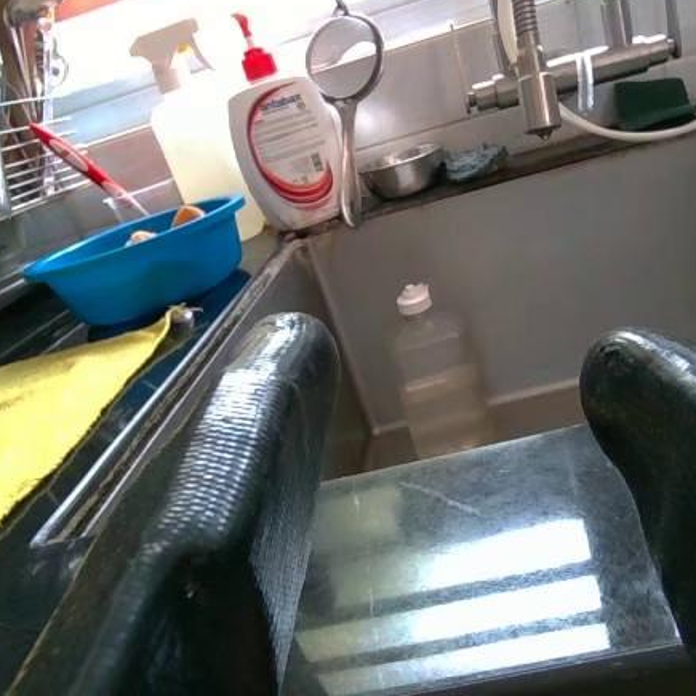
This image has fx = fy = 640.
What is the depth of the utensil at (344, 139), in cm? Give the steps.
True size ≈ 19.0 cm
Edges: (344, 15), (344, 220)
Size in pixels = 220 - 15 = 205 px
Depth = focal length * true size / size in pixels = 640 * 19.0 / 205 = 59.3 cm
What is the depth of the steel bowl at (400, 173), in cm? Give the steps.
True size ≈ 7.5 cm
Edges: (367, 185), (443, 160)
Size in pixels = sqrt((443 - 367)^2 + (185 - 160)^2) = 80 px
Depth = focal length * true size / size in pixels = 640 * 7.5 / 80 = 60.0 cm
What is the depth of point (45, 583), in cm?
19.7
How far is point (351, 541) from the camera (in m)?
0.165
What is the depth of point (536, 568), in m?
0.140
